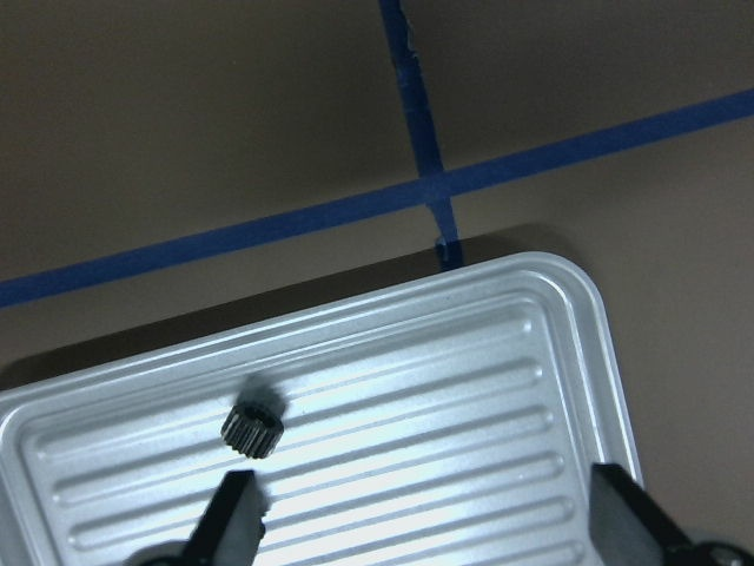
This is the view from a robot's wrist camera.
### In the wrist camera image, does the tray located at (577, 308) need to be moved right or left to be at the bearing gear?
Left

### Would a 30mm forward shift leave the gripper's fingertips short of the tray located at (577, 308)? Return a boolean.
True

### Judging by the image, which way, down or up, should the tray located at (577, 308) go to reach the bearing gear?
Down

